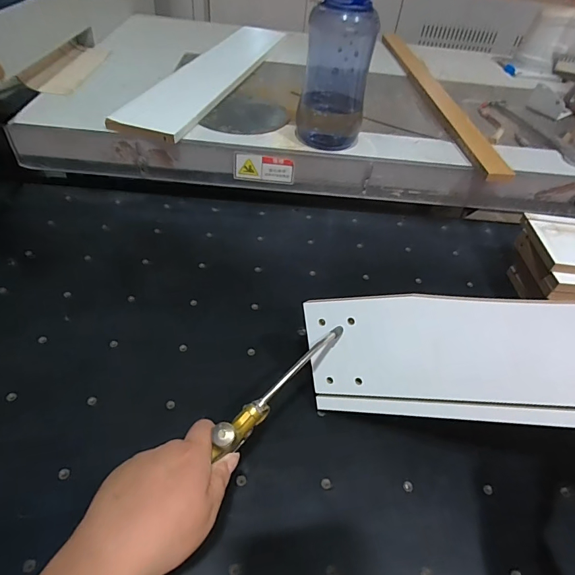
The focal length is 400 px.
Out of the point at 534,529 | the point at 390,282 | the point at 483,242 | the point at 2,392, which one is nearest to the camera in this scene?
the point at 534,529

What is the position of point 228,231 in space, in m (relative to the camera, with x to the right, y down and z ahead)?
(-0.097, -0.092, 0.663)

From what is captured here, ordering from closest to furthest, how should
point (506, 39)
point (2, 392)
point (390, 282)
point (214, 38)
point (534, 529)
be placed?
point (534, 529) < point (2, 392) < point (390, 282) < point (214, 38) < point (506, 39)

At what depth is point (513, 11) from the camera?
1.983 meters

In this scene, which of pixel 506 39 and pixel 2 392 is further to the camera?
pixel 506 39

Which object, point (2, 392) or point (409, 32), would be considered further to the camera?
point (409, 32)

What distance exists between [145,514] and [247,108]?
2.236 feet

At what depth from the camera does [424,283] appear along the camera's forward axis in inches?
24.39

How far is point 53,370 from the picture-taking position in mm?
459

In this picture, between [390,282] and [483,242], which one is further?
[483,242]

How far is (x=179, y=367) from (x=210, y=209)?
1.050 feet

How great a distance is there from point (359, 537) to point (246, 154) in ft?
1.791

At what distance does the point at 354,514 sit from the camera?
1.251 feet

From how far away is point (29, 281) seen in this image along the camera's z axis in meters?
0.550

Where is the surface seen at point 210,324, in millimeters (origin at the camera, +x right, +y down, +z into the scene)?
(-100, 49, 525)

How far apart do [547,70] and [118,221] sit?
3.662 feet

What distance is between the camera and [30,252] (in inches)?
23.34

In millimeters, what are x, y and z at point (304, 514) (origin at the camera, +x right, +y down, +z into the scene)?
(16, 213, 377)

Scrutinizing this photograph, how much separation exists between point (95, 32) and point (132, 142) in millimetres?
475

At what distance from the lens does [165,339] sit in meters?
0.502

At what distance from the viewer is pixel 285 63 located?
0.933 metres

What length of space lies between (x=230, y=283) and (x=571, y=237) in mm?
494

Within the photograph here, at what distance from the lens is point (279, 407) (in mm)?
451
